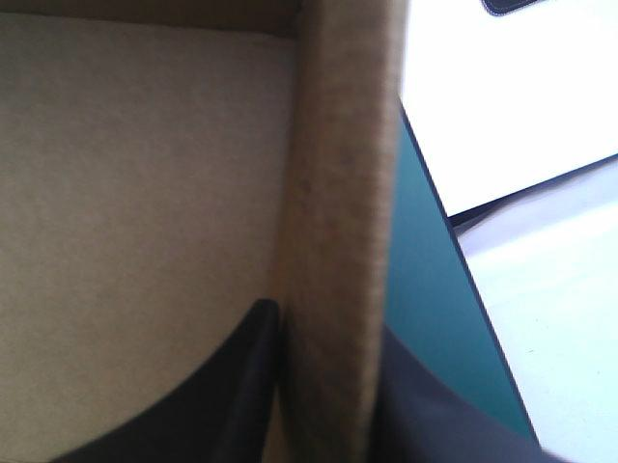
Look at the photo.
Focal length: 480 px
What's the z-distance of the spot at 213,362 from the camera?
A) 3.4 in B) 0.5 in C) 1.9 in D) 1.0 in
A) 3.4 in
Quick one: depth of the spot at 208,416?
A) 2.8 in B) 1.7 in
A) 2.8 in
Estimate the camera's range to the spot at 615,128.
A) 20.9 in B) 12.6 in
B) 12.6 in
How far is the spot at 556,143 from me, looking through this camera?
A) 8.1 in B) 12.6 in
B) 12.6 in
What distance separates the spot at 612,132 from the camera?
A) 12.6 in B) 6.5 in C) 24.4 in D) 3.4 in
A) 12.6 in
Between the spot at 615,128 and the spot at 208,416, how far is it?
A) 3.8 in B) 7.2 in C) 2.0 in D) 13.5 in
D) 13.5 in
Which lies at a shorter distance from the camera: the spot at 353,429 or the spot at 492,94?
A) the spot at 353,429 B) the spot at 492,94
A) the spot at 353,429
